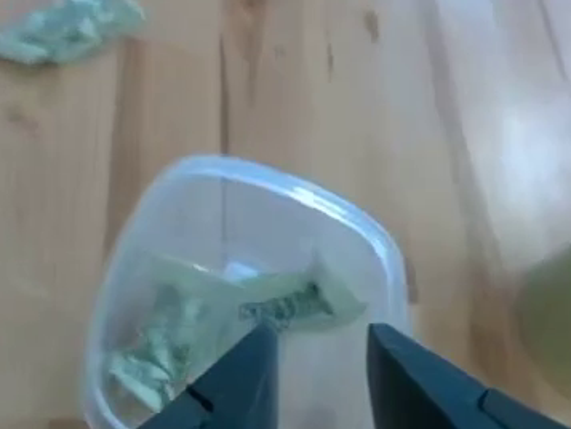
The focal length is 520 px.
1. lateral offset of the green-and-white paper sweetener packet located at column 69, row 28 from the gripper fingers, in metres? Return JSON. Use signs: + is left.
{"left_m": 0.097}
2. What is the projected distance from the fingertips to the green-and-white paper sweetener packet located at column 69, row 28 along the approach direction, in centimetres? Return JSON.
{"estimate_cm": 12.9}
